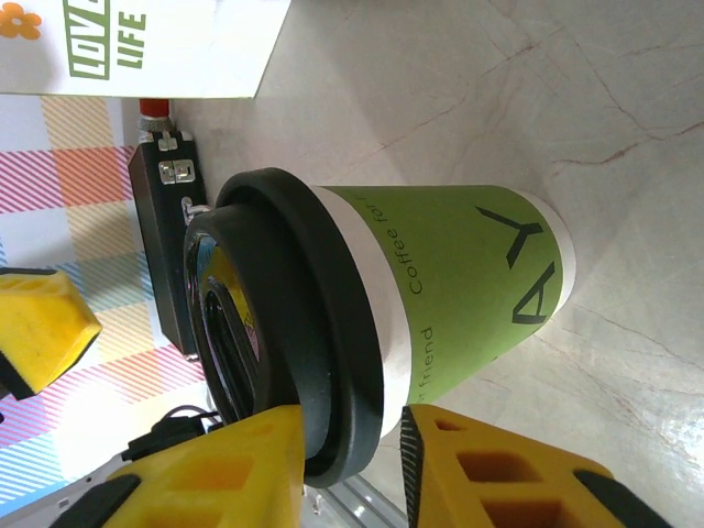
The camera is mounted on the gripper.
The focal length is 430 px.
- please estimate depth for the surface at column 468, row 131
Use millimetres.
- 195 mm
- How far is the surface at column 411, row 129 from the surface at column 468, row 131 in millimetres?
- 38 mm
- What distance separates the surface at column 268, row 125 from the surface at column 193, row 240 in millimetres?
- 270 mm
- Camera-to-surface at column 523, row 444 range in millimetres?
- 70 mm
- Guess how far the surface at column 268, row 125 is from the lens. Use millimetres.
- 368 mm
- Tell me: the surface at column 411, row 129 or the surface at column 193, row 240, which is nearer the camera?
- the surface at column 193, row 240
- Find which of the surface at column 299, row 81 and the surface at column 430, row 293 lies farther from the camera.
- the surface at column 299, row 81
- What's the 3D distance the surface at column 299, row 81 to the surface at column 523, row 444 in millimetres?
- 296 mm
